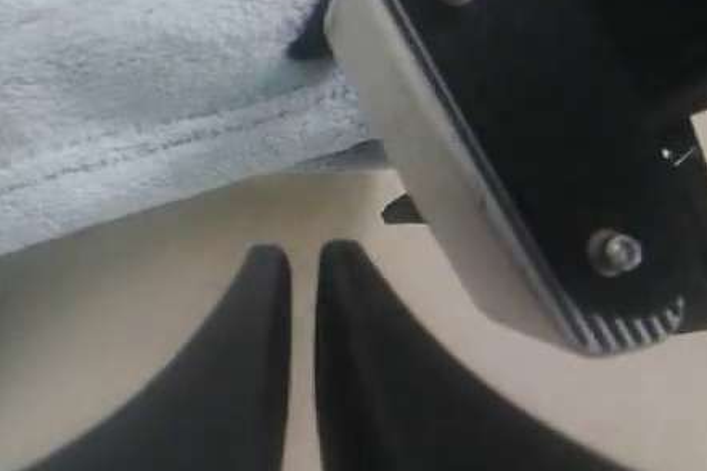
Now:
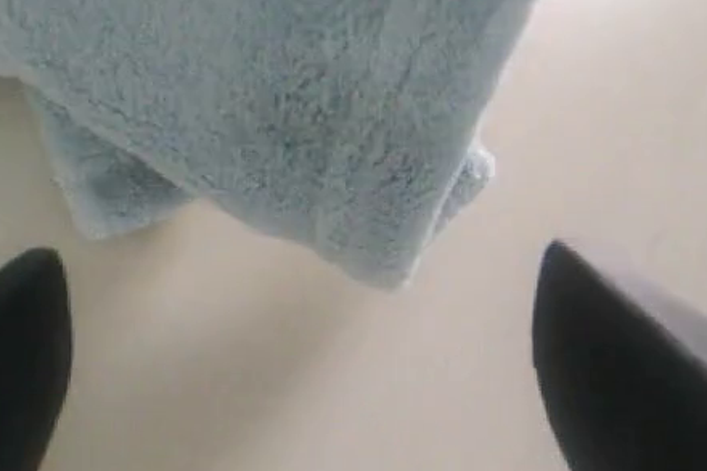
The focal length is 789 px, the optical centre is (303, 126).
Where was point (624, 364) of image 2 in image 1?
on the gripper
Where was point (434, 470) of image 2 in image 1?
hidden
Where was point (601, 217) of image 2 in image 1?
hidden
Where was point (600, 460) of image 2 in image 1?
on the gripper
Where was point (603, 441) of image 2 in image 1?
on the gripper
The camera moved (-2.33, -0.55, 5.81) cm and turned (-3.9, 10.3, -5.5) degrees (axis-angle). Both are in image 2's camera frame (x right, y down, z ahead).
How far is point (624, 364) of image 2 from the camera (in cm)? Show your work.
Same point in image 1: it moves with the camera, so can't triangulate
Estimated depth ≈ 8.9 cm
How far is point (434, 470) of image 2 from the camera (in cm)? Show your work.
Same point in image 1: hidden, so can't triangulate
Estimated depth ≈ 20.3 cm
